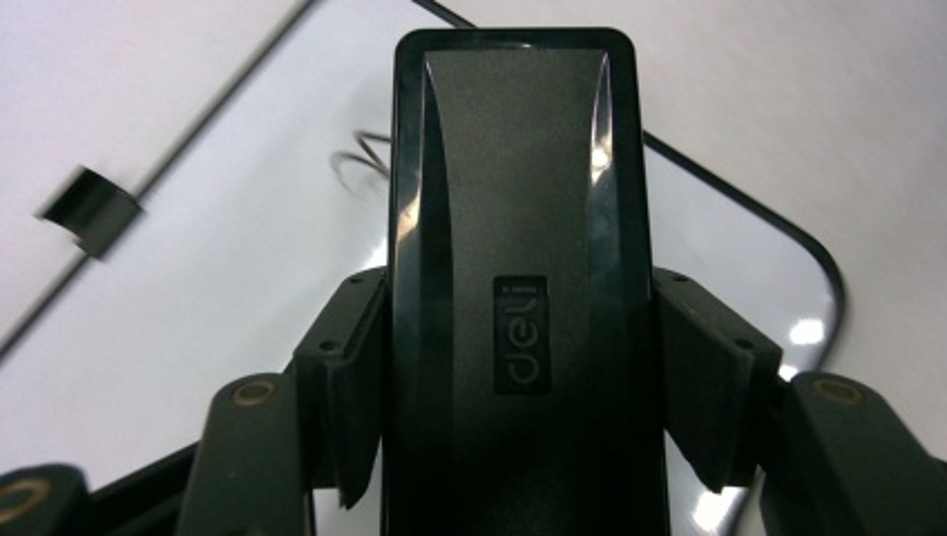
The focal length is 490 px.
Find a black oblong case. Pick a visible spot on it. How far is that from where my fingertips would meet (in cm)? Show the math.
Where the fingertips would meet: pixel (514, 300), depth ~ 11.4 cm
Black oblong case: pixel (519, 278), depth ~ 8.0 cm
Forward = object depth - fingertip depth = 8.0 - 11.4 = -3.4 cm
Right of the fingertips ~ -0.2 cm
Down from the fingertips ~ -0.6 cm
Total distance = sqrt(forward**2 + right**2 + down**2) = sqrt((-3.4)**2 + (-0.2)**2 + (-0.6)**2) = 3.5 cm
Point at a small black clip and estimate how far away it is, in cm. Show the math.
Location: (90, 206)
Edges: (65, 188), (119, 235)
Apparent size = sqrt((119 - 65)**2 + (235 - 188)**2) = 72 px
Actual size ~ 1.8 cm
Distance = focal length * actual size / apparent size = 490 * 1.8 / 72 = 12.2 cm
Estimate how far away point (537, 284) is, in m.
0.08
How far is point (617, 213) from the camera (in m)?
0.08
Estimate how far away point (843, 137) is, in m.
0.13
